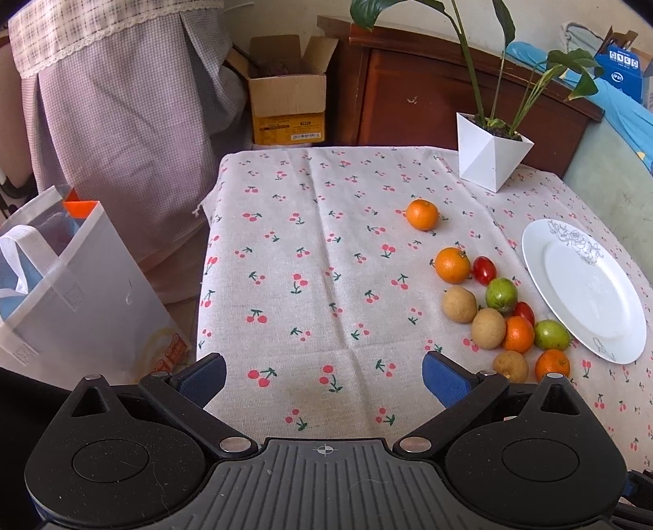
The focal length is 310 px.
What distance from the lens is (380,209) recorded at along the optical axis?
310 millimetres

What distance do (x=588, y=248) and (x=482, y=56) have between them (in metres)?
0.28

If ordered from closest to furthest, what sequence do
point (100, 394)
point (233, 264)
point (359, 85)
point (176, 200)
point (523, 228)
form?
1. point (100, 394)
2. point (233, 264)
3. point (523, 228)
4. point (359, 85)
5. point (176, 200)

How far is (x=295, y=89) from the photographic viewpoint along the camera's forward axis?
44.5 cm

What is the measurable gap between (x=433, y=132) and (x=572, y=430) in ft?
1.42

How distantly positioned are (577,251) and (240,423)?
1.342 ft

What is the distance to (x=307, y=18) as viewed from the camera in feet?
1.83

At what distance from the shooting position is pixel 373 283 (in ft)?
0.78

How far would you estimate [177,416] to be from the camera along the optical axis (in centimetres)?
6.6

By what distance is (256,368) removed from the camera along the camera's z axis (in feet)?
0.60

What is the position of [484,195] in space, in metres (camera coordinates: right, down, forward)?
(0.208, -0.094, 0.362)

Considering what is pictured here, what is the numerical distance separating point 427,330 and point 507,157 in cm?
27.7

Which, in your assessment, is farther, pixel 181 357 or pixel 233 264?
pixel 181 357

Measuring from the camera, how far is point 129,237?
1.428 ft

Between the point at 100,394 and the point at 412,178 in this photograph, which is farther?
the point at 412,178

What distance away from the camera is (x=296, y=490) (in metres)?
0.04

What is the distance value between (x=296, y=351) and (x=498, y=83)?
1.335ft

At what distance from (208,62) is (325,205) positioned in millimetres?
281

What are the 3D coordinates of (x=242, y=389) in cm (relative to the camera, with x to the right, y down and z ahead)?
(-5.1, 7.5, 17.1)

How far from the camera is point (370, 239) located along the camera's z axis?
0.904 ft

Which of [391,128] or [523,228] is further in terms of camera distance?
[391,128]

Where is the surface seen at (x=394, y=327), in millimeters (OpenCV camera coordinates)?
(49, 44, 213)

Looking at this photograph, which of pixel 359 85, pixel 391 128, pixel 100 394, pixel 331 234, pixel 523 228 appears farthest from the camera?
pixel 391 128
